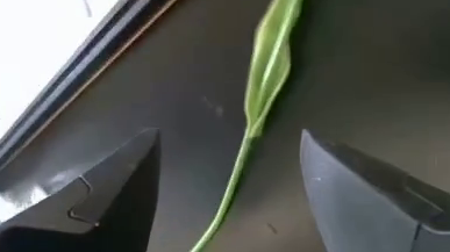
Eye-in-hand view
**lateral delta fingertips to the green stem located at <197, 250>
Tell me briefly.**
For the green stem located at <197, 250>: 0.015 m left.

**Along the approach axis, how far is the green stem located at <197, 250> ahead of the jaws? Tell me briefly.**
0.127 m ahead.

